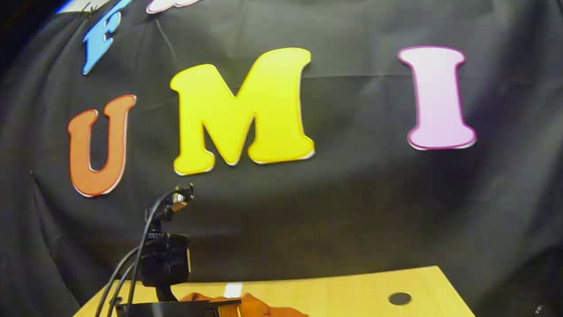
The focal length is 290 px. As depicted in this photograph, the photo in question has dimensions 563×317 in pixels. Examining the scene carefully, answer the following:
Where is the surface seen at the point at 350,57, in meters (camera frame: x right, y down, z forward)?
(0.139, -0.283, 0.642)

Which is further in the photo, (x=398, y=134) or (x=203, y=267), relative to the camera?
(x=203, y=267)

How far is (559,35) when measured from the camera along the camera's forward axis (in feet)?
1.45

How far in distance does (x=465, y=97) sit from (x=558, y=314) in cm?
76.7

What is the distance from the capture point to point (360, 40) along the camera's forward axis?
0.64 m

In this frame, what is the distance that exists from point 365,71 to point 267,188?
38.6 cm

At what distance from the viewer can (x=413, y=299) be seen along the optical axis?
0.52m

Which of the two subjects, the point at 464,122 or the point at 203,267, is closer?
the point at 464,122

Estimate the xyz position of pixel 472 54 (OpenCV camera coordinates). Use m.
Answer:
(0.435, -0.337, 0.568)

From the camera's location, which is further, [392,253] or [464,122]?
[392,253]

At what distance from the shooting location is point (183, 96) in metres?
0.72

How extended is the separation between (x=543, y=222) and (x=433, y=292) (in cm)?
38.7

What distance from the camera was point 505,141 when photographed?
55.4cm

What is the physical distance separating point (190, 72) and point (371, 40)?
18.41 inches

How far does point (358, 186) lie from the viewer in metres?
0.64

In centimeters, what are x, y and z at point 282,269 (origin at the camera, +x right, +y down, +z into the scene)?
(-1.0, 33.7, 72.9)

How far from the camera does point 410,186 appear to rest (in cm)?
62.5

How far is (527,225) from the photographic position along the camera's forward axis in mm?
513

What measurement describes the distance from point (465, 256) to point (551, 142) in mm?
438

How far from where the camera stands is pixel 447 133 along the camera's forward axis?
58.8cm

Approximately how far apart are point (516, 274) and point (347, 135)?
64.4 cm
